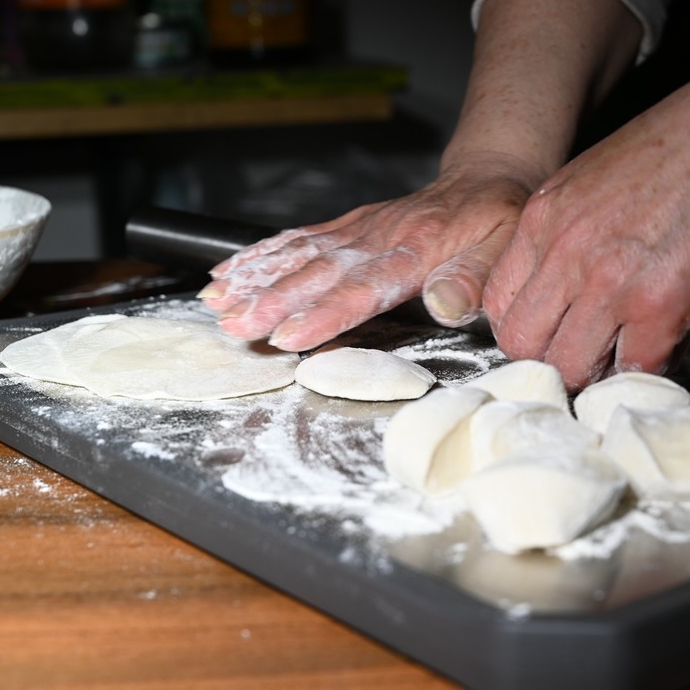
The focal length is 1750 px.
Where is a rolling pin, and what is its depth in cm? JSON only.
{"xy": [229, 236], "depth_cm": 80.9}
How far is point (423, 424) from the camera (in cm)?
57.9
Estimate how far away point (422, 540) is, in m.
0.547
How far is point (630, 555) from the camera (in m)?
0.540
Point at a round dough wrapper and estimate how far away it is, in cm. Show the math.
Location: (152, 360)
Opposite edges: (3, 351), (296, 366)
Apparent size = √((296 − 3)² + (366 − 351)²) = 293 px
Actual size ≈ 11.6 cm
Distance = focal length × actual size / apparent size = 1750 × 11.6 / 293 = 69.3 cm
